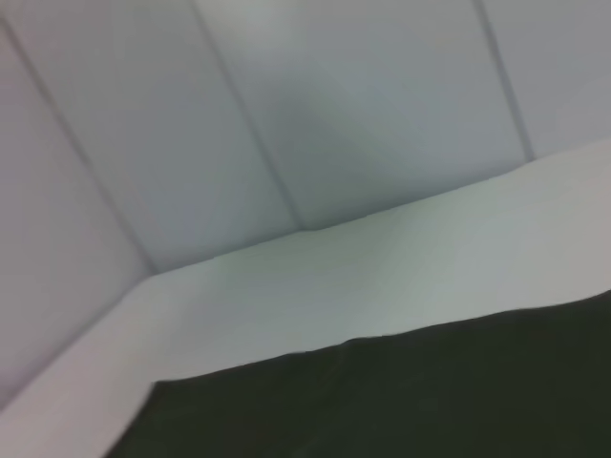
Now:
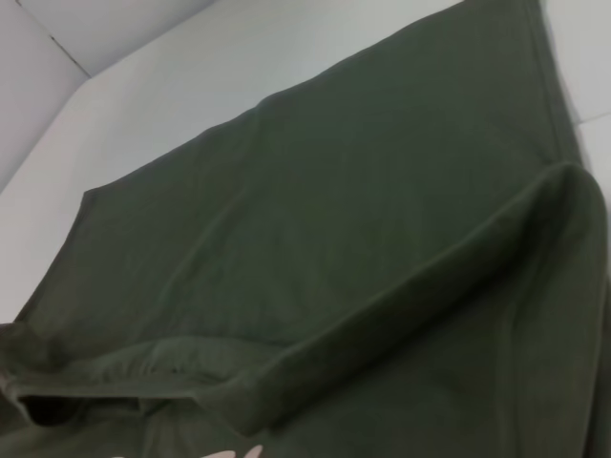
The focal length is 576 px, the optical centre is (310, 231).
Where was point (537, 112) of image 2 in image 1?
out of view
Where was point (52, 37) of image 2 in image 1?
[135, 231]
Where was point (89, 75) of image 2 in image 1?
[157, 271]
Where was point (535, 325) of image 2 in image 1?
out of view
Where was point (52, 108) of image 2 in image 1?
[115, 295]
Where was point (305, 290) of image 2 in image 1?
out of view
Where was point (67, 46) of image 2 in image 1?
[146, 241]
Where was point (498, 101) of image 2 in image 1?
[594, 437]
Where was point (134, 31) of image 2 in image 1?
[211, 241]
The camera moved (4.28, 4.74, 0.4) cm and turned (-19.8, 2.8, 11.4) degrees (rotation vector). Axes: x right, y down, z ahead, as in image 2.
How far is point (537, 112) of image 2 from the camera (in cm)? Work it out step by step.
Match in image 1: out of view, so can't triangulate
Estimated depth: about 35.0 cm
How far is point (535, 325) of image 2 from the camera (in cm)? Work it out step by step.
Match in image 1: out of view, so can't triangulate
Estimated depth: about 25.8 cm
